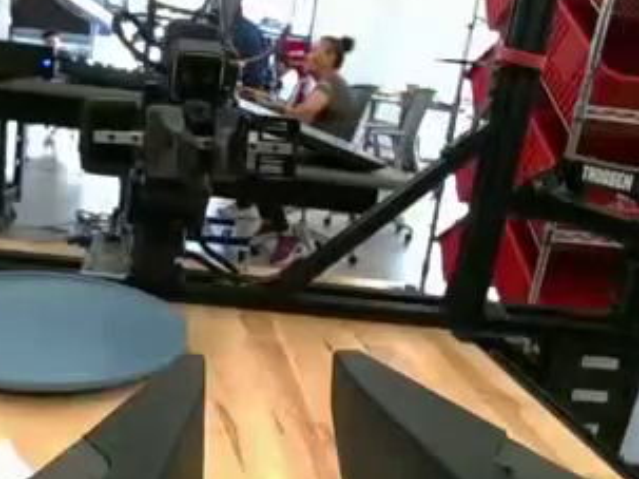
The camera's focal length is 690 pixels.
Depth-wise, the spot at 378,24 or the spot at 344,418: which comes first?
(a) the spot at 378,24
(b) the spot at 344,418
b
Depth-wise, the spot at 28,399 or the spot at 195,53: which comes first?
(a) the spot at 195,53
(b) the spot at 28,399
b
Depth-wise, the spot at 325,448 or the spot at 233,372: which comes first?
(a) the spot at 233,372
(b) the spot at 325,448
b
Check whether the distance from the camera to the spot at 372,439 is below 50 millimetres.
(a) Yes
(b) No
b
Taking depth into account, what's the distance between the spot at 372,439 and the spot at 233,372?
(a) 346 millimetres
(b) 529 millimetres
b
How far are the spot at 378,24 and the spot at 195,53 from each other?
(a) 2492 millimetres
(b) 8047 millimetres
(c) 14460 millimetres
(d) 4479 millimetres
d
